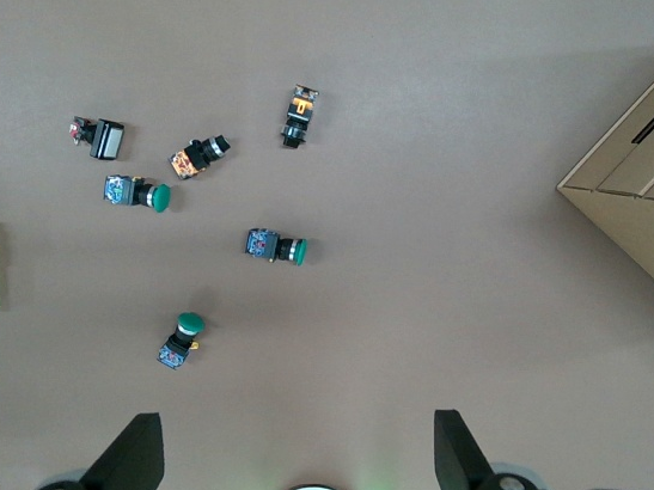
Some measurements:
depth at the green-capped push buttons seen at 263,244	0.620 m
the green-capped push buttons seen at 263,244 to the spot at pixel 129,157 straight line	0.218 m
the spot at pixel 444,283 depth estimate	0.656 m
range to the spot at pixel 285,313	0.667 m
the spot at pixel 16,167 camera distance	0.631 m
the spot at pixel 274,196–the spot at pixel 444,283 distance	0.268 m
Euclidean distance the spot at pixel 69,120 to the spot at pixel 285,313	0.393 m
